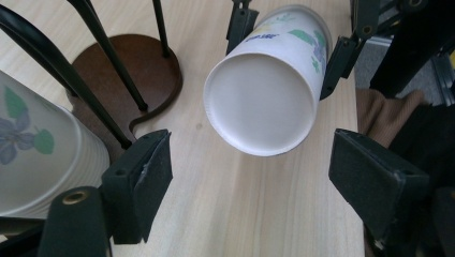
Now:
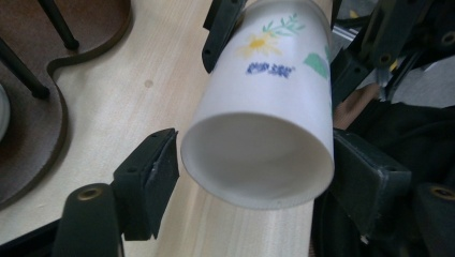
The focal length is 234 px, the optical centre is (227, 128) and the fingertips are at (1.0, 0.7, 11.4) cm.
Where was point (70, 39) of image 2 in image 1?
[142, 103]
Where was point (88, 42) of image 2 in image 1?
[153, 103]
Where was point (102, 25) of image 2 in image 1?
[161, 88]
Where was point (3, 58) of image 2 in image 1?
[104, 121]
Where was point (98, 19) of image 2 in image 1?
[158, 85]
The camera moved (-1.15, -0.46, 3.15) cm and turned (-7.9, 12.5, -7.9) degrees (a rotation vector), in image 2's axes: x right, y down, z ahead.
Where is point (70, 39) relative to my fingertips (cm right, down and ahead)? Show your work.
Same point in image 1: (142, 103)
Lens distortion: small, but the parallax is too slight for a reliable depth
Estimated depth: about 14.3 cm
Right of the camera: about -9.8 cm
Down from the camera: about -5.6 cm
From the fingertips = (right, down, depth) - fingertips = (-9.8, -5.6, 14.3) - (1.0, 0.7, 11.4) = (-10.8, -6.3, 2.9) cm
If I closed now, would that point be between the fingertips? no
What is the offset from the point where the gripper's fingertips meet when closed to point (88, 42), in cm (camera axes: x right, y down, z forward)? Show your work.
Same point in image 1: (153, 103)
Lens distortion: small
Without the rotation = (153, 103) rotated by (7.9, -12.5, 7.9) degrees = (96, 50)
Parallax in x = 96 - 88 = 8 px, too small to triangulate
Estimated depth: about 15.6 cm
Right of the camera: about -9.4 cm
Down from the camera: about -5.9 cm
From the fingertips = (right, down, depth) - fingertips = (-9.4, -5.9, 15.6) - (1.0, 0.7, 11.4) = (-10.4, -6.6, 4.2) cm
If I closed now, would that point be between the fingertips? no
